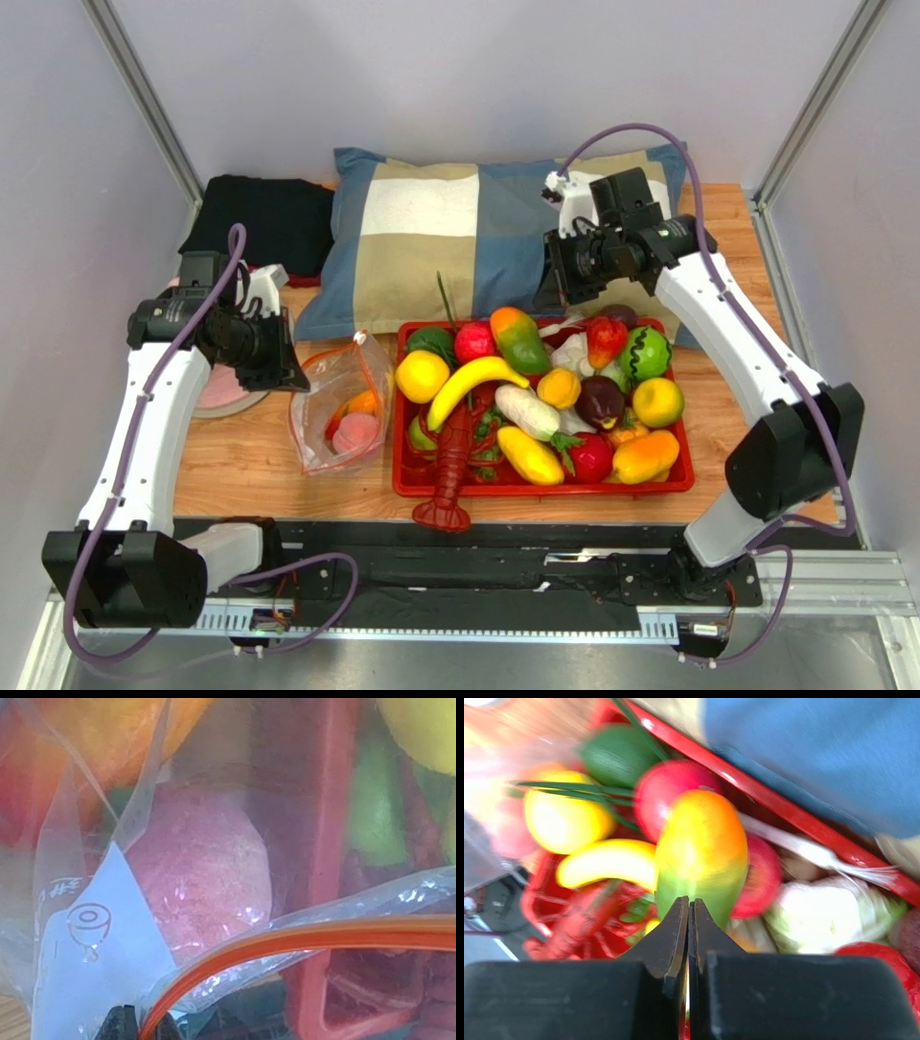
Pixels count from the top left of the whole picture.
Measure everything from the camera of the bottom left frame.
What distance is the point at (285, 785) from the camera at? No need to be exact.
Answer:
0.28 m
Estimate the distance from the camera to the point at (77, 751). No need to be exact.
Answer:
0.24 m
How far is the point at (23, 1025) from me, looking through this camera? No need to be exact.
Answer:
0.34 m
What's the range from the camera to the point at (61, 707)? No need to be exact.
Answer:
0.25 m
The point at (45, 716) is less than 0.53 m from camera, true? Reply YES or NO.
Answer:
YES
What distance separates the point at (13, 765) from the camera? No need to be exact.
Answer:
0.25 m
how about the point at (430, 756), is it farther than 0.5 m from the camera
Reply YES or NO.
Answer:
NO
